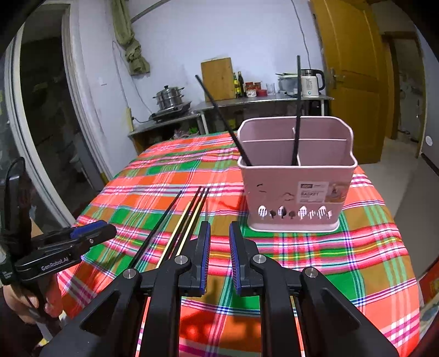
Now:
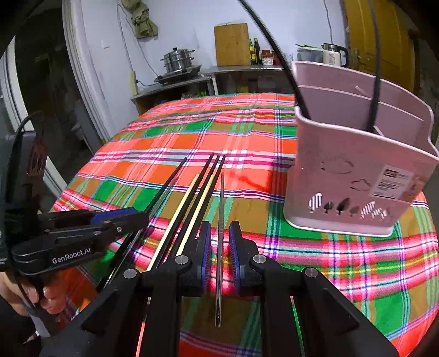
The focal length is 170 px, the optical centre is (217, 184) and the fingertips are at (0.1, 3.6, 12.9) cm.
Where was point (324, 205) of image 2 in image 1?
[269, 213]
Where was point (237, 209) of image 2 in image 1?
[216, 222]
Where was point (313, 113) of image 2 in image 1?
[251, 158]
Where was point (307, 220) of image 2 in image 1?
[262, 225]
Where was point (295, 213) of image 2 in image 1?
[253, 221]
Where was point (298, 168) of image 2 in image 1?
[247, 193]
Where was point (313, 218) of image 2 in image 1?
[266, 223]
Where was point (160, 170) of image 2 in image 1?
[162, 200]
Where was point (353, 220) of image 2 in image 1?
[295, 221]
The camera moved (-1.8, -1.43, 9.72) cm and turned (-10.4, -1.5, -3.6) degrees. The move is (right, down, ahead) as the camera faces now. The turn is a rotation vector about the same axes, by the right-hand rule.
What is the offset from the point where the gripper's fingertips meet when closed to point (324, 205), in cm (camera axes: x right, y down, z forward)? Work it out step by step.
In image 1: (269, 213)
Lens distortion: too large to triangulate
Depth by eye ≈ 12.4 cm
Right of the camera ≈ 9.2 cm
Down from the camera ≈ 1.8 cm
From the fingertips = (right, down, depth) - fingertips = (9.2, 1.8, 12.4) - (0.1, 3.6, 12.9) = (9.1, -1.8, -0.5) cm
Is that point where the fingertips would close? no
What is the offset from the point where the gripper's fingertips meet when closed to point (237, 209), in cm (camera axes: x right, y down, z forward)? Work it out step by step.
In image 1: (216, 222)
Lens distortion: small
Without the rotation = (216, 222) rotated by (10.4, 1.5, 3.6) degrees = (219, 191)
Parallax in x = 219 - 237 = -18 px
Pixels from centre = 219 - 217 = 2 px
Depth = (focal length · move right - pixels from centre · move ahead) / parallax = (170 · (-1.8) - 2 · 9.72) / (-18) = (-306 - 19.44) / (-18) = -325.44 / (-18) = 18.1 cm
Right of the camera = (x - centre x) · depth / focal length = (237 - 217) · 18.1 / 170 = 2.1 cm
Down from the camera = (y - centre y) · depth / focal length = (209 - 184) · 18.1 / 170 = 2.7 cm
From the fingertips = (right, down, depth) - fingertips = (2.1, 2.7, 18.1) - (0.1, 3.6, 12.9) = (2.0, -0.9, 5.2) cm
Is that point where the fingertips would close? no
